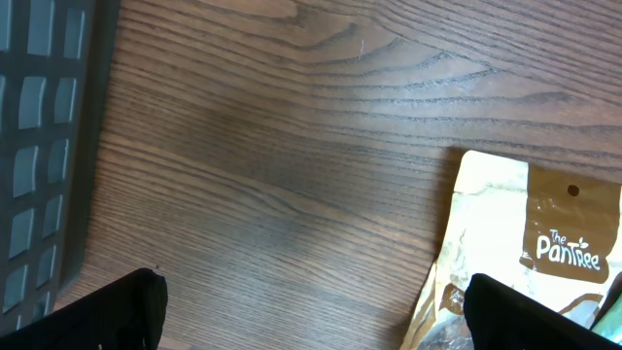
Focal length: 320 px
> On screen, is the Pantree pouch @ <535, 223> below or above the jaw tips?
Above
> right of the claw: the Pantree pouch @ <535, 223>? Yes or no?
Yes
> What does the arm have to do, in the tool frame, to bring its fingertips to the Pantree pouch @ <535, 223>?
139 mm right, 40 mm down and 91 mm forward
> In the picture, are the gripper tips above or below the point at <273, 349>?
Above
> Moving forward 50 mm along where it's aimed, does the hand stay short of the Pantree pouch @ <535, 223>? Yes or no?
Yes
